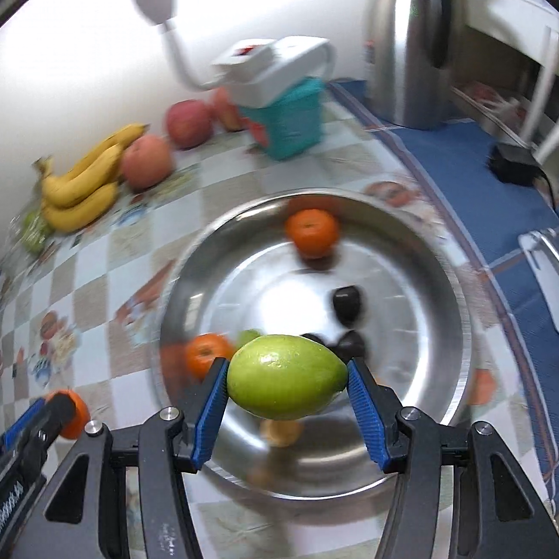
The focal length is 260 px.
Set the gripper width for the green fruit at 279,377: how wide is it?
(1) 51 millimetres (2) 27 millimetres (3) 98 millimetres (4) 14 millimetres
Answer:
(1) 51 millimetres
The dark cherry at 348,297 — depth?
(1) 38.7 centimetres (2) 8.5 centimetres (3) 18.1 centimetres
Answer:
(3) 18.1 centimetres
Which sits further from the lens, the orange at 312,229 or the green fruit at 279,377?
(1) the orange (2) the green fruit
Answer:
(1) the orange
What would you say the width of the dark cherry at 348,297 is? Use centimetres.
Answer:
2.1 centimetres
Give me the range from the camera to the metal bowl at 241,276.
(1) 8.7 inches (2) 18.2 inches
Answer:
(1) 8.7 inches
